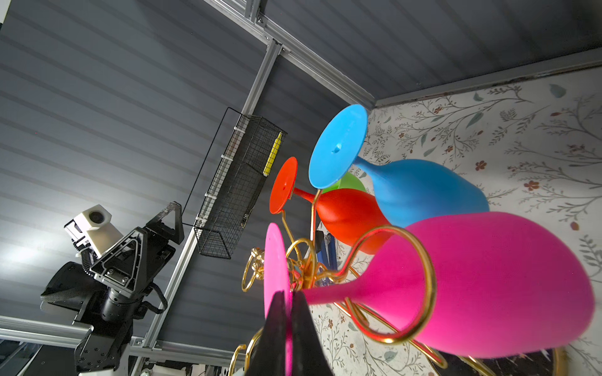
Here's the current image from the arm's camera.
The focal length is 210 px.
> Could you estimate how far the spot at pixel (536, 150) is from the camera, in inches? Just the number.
11.9
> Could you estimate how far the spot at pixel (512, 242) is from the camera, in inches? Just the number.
4.4
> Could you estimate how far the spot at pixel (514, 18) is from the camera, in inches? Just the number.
12.5
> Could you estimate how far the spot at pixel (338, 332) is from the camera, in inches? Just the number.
19.6
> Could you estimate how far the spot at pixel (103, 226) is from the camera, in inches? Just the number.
13.0
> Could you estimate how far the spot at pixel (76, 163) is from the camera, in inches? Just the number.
22.5
